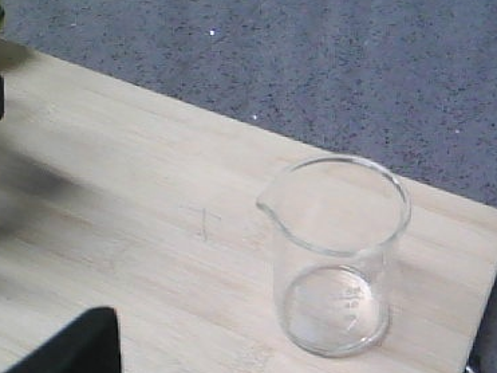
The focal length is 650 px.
> If you pull the wooden cutting board at (111, 189) toward the centre of the photo, on which side of it are you, left or right?
right
> Would taping a card over the right half of the image leave the wooden cutting board at (111, 189) mostly uncovered?
yes
